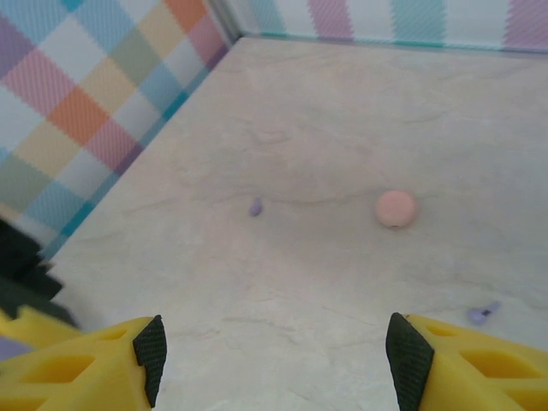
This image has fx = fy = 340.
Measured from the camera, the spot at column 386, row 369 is 34.9 cm away.
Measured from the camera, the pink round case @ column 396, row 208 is 42.0 cm away.
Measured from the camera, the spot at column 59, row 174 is 68.4 cm away.
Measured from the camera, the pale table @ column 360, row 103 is 55.7 cm away.
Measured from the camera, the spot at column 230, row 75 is 75.5 cm away.
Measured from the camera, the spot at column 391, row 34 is 60.6 cm away.
